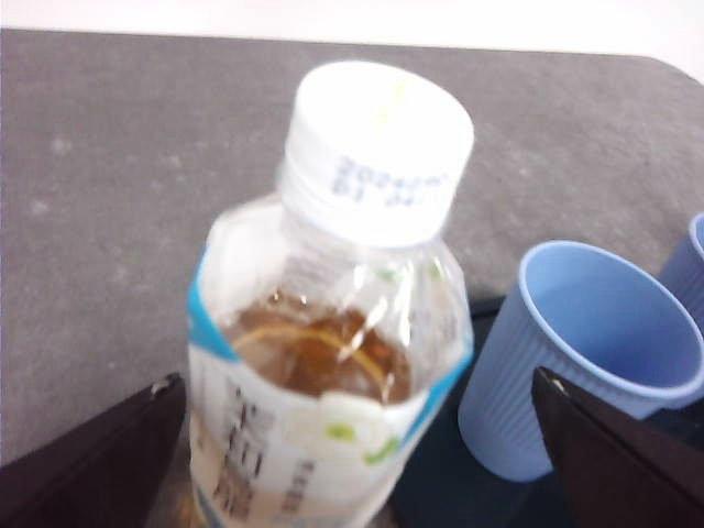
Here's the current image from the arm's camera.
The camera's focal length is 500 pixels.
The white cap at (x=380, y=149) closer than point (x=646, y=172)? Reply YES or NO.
YES
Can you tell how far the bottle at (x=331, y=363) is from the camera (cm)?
9.1cm
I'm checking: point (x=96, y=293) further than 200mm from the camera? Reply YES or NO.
YES
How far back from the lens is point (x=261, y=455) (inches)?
4.1in
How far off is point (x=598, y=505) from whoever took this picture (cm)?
9.4cm
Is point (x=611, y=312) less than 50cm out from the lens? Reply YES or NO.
YES
